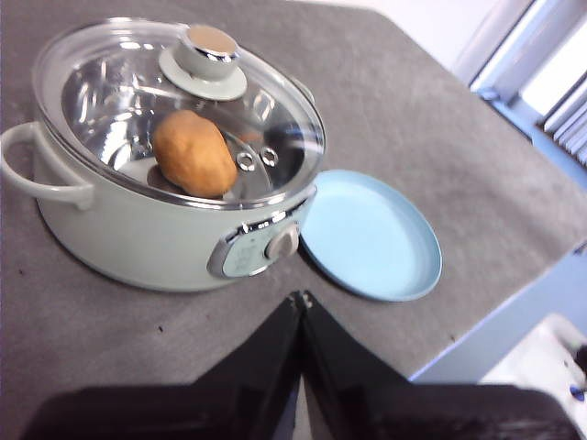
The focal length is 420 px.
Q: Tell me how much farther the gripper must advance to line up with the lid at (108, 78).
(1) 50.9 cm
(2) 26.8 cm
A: (2) 26.8 cm
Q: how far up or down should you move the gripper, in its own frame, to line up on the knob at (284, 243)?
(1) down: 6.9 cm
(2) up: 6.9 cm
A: (1) down: 6.9 cm
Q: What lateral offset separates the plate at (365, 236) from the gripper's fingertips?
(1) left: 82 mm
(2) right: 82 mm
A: (2) right: 82 mm
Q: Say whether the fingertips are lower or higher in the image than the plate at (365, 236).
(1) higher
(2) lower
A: (2) lower
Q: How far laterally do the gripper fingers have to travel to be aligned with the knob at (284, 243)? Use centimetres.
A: left: 1.3 cm
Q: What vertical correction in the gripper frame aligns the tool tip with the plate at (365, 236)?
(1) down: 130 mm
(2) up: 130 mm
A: (1) down: 130 mm
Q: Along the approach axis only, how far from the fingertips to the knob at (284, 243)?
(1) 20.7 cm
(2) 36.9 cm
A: (1) 20.7 cm
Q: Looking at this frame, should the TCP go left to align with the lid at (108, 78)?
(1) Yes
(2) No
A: (1) Yes
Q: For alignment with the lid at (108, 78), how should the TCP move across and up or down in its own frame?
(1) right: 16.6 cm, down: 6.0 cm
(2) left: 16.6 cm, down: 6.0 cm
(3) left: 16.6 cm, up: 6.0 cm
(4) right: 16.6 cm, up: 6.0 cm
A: (3) left: 16.6 cm, up: 6.0 cm
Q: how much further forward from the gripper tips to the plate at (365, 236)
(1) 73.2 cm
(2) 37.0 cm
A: (2) 37.0 cm
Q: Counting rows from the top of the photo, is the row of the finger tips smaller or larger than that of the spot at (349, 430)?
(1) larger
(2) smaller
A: (2) smaller
